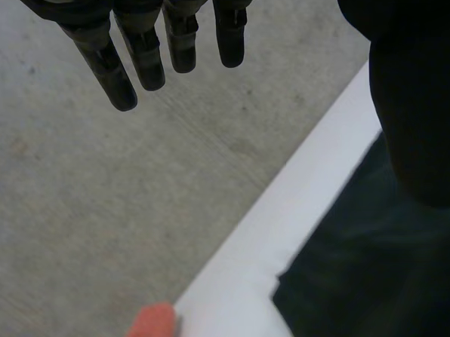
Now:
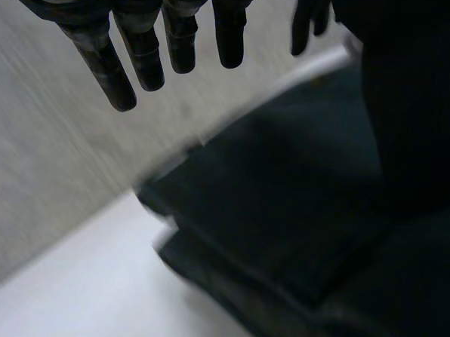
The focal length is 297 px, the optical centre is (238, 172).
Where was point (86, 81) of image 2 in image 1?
[217, 99]
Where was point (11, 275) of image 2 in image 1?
[203, 266]
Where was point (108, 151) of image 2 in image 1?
[246, 153]
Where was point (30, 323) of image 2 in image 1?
[251, 287]
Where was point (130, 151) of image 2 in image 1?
[264, 148]
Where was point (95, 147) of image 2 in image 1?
[236, 152]
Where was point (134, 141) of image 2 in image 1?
[264, 139]
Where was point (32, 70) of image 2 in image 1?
[179, 103]
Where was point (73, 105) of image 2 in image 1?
[212, 121]
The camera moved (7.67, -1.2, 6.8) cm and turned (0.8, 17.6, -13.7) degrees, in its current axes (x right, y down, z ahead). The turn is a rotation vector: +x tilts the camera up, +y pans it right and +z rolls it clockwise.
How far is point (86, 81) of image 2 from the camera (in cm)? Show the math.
In image 1: (217, 99)
Lens distortion: small
With the camera's turn undone = (217, 99) rotated by (-0.8, -17.6, 13.7) degrees = (141, 85)
Shift in x = 141 - 86 = 55 px
Pixels from centre = 141 - 238 = -97 px
Depth = (focal length * move right - pixels from centre * move ahead) / shift = (297 * 7.67 - (-97) * 6.8) / 55 = (2277.99 - (-659.6)) / 55 = 2937.59 / 55 = 53.4 cm
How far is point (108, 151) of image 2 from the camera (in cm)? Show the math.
In image 1: (246, 153)
Lens distortion: small
With the camera's turn undone = (246, 153) rotated by (-0.8, -17.6, 13.7) degrees = (158, 148)
Shift in x = 158 - 108 = 50 px
Pixels from centre = 158 - 238 = -80 px
Depth = (focal length * move right - pixels from centre * move ahead) / shift = (297 * 7.67 - (-80) * 6.8) / 50 = (2277.99 - (-544)) / 50 = 2821.99 / 50 = 56.4 cm
